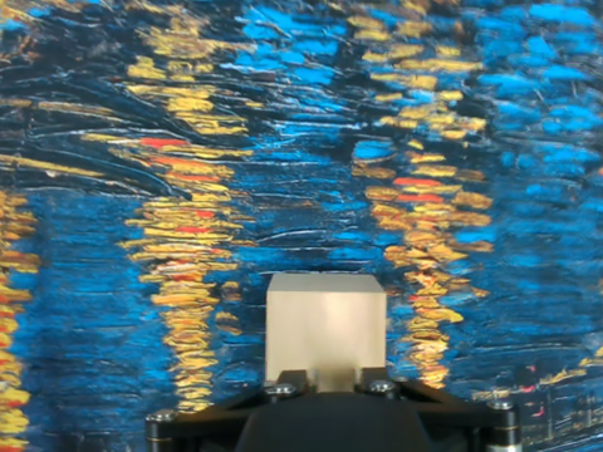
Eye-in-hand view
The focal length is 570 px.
From the lens, the surface at column 568, row 232 is about 13.1 inches away.
Relative to the camera, the surface at column 451, row 134 sits at a depth of 12.9 inches.
A string stretched from the surface at column 408, row 186 to the surface at column 479, row 327 would measure 3.7 inches.
Of the surface at column 270, row 314 and the surface at column 200, row 67, the one sitting further away is the surface at column 200, row 67.
In camera coordinates, the surface at column 270, row 191 has a depth of 13.0 inches.
